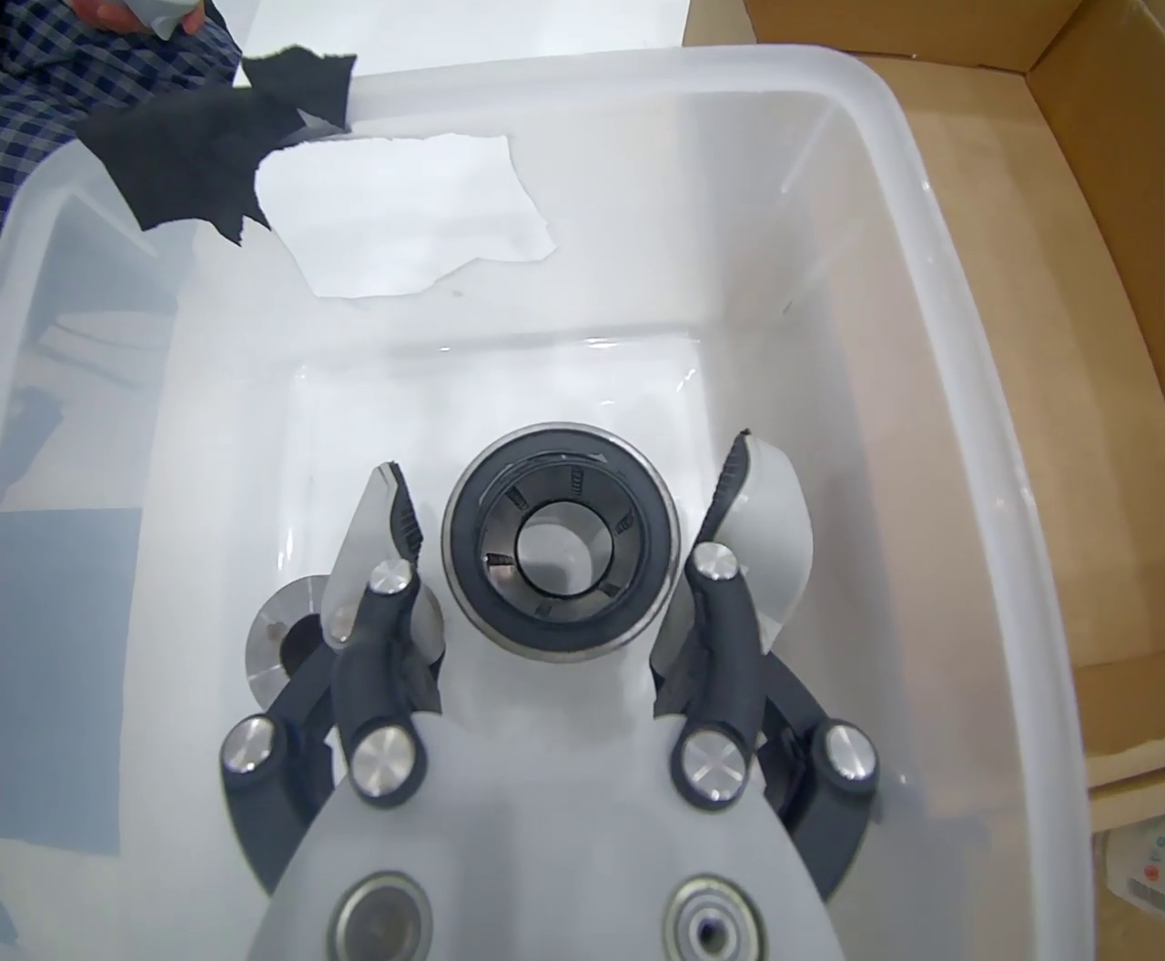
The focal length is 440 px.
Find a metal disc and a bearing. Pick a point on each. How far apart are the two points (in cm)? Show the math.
Metal disc: pixel (273, 637), depth ≈ 10.7 cm
Bearing: pixel (473, 553), depth ≈ 9.3 cm
Gap in the image plane ≈ 5.9 cm
Depth gap = 10.7 − 9.3 = 1.4 cm
Straight-line distance = √(gap in the image plane² + depth gap²) = √(5.9² + 1.4²) = 6.1 cm
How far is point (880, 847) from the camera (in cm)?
9.0
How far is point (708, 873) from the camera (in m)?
0.047
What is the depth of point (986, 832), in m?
0.063
